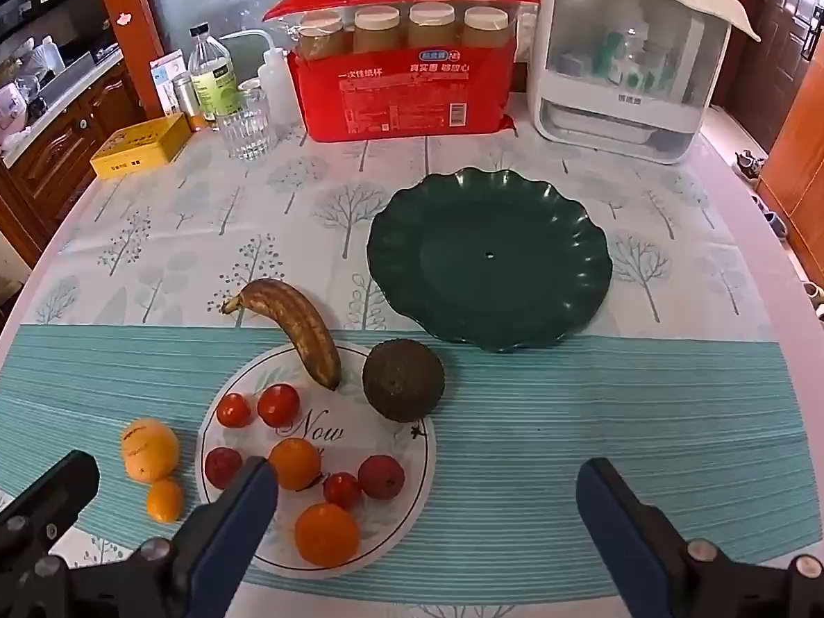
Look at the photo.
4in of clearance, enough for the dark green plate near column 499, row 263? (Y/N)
N

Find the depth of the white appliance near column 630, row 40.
15.9in

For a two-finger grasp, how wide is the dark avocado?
2.4in

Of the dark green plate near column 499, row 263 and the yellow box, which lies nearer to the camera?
The dark green plate

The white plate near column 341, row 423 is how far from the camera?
13.3in

